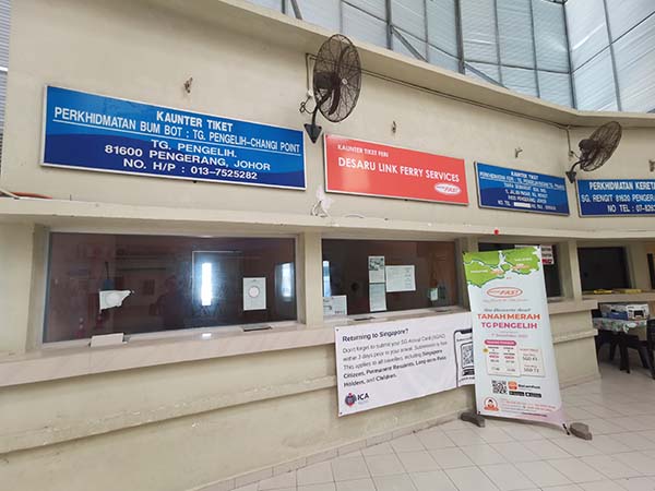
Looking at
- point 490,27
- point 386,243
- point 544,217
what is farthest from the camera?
point 490,27

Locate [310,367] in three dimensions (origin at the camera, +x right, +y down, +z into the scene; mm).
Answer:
(-135, 973, 2475)

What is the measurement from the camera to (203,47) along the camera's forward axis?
95.6 inches

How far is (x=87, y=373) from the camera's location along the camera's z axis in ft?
5.98

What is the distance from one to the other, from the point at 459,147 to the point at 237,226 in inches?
106

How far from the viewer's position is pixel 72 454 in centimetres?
181

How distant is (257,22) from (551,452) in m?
4.14

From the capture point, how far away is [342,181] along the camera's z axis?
2791mm

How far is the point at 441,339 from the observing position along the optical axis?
297 centimetres

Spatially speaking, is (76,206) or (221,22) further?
(221,22)

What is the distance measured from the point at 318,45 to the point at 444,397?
350 cm

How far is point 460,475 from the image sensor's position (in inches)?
87.6

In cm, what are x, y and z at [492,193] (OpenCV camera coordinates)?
(194, -61, 363)

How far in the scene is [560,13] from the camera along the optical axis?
704cm

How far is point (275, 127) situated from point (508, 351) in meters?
2.97

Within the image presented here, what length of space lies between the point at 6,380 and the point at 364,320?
236 centimetres

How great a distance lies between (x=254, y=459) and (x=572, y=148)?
17.7ft

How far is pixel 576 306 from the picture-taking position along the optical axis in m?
3.92

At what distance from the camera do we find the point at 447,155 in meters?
3.41

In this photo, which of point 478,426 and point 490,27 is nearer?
point 478,426

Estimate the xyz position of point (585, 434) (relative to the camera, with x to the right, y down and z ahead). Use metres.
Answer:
(2.20, 1.61, 2.64)

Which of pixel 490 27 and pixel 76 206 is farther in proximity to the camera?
pixel 490 27

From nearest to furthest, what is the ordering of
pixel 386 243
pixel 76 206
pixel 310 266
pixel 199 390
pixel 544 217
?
pixel 76 206
pixel 199 390
pixel 310 266
pixel 386 243
pixel 544 217
